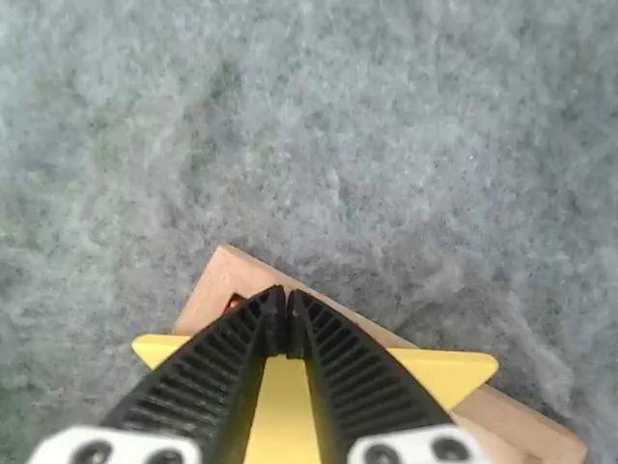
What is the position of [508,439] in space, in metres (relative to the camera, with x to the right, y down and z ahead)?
(0.060, 0.062, 0.129)

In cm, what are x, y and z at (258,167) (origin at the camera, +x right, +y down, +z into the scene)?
(-1.4, -1.8, 13.1)

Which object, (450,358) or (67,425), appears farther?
(67,425)

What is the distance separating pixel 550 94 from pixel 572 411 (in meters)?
0.096

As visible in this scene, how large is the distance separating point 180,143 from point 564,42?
0.116m

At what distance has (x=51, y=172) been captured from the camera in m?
0.133

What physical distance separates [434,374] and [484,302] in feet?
0.103

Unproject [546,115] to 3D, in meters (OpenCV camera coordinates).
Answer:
(0.070, -0.032, 0.128)

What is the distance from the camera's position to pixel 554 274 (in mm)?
132

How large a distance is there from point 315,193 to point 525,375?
0.279 ft

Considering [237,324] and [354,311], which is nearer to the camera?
[237,324]

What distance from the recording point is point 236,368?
9.4 cm

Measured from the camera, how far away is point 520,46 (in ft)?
0.416

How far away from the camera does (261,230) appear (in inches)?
5.24

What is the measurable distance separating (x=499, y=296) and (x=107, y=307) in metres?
0.120

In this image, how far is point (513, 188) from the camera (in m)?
0.130

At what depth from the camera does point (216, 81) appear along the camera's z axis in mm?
130

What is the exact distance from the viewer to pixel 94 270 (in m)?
0.135

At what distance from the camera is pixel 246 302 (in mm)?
115
